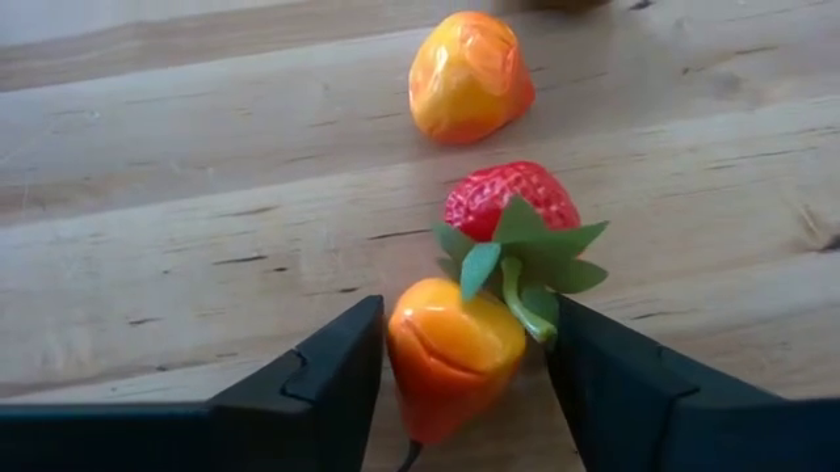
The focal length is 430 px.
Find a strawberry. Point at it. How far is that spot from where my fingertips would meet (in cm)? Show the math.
Where the fingertips would meet: pixel (469, 308), depth ≈ 10.9 cm
Strawberry: pixel (479, 197), depth ≈ 9.3 cm
Forward = object depth - fingertip depth = 9.3 - 10.9 = -1.6 cm
Right of the fingertips ≈ 0.1 cm
Down from the fingertips ≈ -2.7 cm
Straight-line distance = √(forward² + right² + down²) = √((-1.6)² + 0.1² + (-2.7)²) = 3.1 cm
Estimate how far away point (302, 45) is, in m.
0.130
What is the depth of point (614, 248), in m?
0.115
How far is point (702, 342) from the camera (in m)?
0.109
